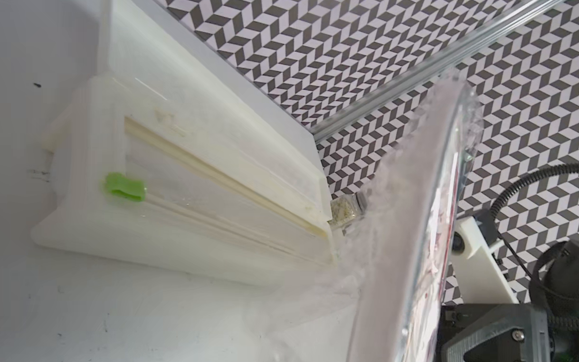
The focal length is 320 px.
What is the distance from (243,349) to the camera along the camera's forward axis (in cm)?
36.1

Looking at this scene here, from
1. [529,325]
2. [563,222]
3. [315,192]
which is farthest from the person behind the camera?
[563,222]

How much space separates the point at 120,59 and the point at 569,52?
2.826 ft

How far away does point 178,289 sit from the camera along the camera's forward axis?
32.3 centimetres

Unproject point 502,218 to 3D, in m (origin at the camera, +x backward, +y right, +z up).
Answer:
(-0.694, 0.489, -0.081)

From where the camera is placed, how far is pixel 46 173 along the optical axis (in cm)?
26.6

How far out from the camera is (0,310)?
202 millimetres

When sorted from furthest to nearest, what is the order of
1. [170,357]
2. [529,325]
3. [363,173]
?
[363,173], [170,357], [529,325]

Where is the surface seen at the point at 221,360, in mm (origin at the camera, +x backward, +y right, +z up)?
(-326, -73, -181)

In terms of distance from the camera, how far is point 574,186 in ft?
2.096

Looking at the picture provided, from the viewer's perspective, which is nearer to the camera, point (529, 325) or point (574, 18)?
point (529, 325)

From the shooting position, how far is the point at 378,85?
0.842 meters

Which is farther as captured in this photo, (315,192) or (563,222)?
(563,222)

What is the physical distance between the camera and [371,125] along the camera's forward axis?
2.851ft

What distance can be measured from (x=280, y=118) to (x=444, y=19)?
0.407 meters

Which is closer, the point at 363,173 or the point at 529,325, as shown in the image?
the point at 529,325

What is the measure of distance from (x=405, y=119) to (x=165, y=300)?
724mm

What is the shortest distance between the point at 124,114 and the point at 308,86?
58.2 centimetres

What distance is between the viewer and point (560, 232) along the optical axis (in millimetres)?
635

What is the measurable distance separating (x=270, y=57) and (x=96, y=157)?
20.52 inches

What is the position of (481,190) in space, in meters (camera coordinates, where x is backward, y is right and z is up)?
(-0.719, 0.450, -0.021)

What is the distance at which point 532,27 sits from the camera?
0.729m

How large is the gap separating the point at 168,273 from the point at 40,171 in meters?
0.131
